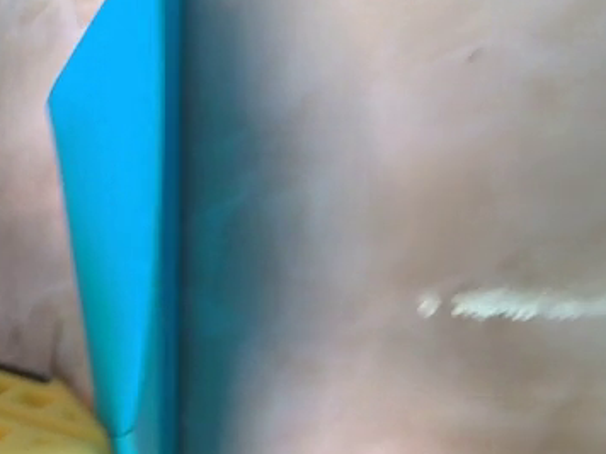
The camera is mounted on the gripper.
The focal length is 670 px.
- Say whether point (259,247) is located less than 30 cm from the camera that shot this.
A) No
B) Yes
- B
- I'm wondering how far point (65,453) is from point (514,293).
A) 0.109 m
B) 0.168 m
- A
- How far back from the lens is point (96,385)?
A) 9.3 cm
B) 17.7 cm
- B
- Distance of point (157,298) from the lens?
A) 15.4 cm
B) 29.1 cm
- A
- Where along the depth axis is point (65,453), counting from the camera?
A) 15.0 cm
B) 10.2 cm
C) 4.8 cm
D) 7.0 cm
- A
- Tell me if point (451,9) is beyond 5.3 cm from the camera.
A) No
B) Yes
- B
